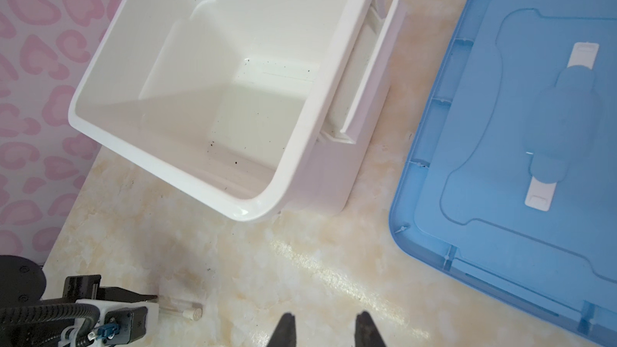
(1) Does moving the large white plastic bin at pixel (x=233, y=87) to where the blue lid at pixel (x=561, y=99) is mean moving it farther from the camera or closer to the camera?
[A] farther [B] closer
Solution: [B]
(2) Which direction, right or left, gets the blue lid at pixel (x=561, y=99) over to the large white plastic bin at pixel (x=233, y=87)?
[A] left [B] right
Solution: [A]
